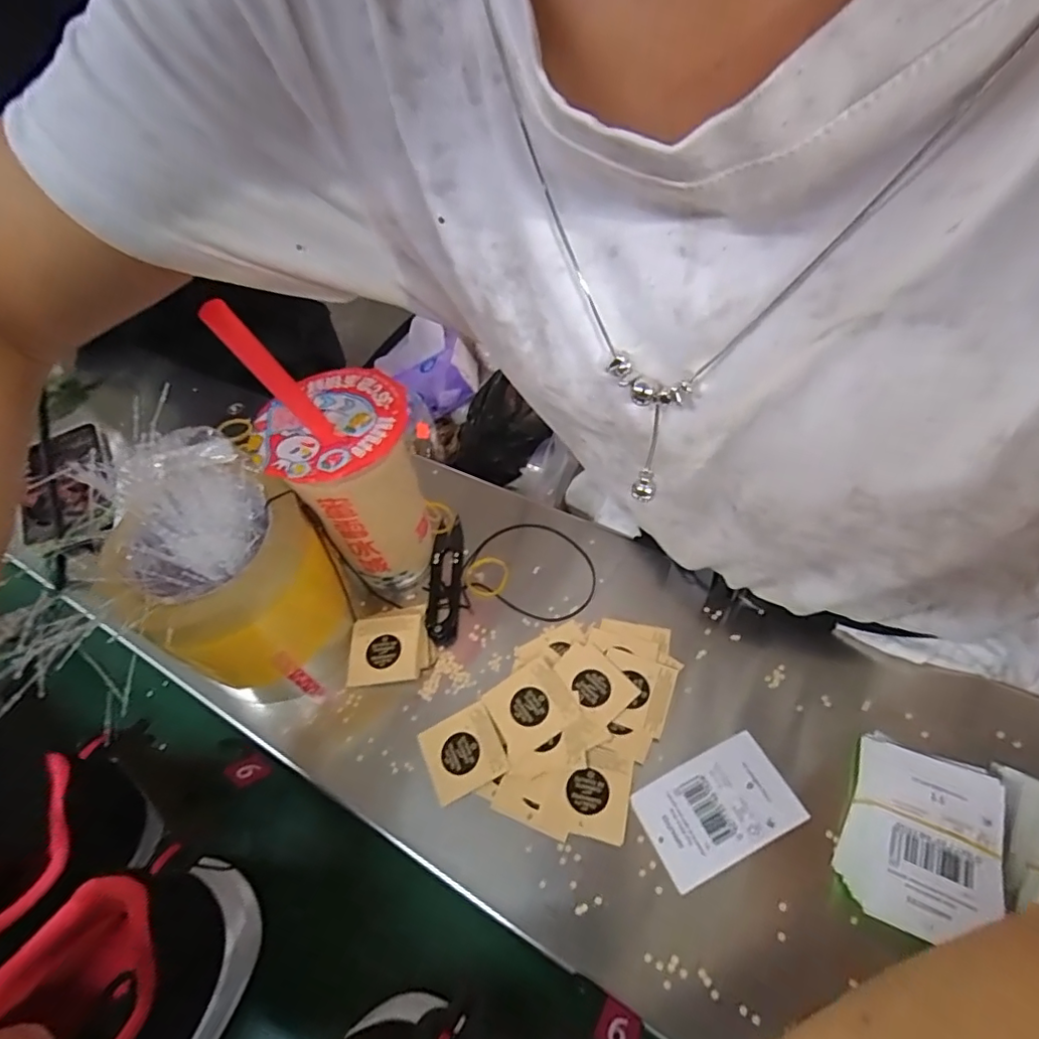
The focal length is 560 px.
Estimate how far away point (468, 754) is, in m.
0.321
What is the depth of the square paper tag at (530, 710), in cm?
33.4
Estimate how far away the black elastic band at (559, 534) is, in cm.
40.2
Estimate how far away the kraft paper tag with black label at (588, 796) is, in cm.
30.4
